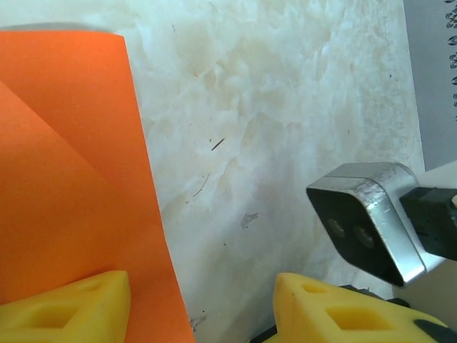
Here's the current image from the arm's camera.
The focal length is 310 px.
From the wrist camera, does the bright orange paper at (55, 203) show up left or right of the gripper?
=> left
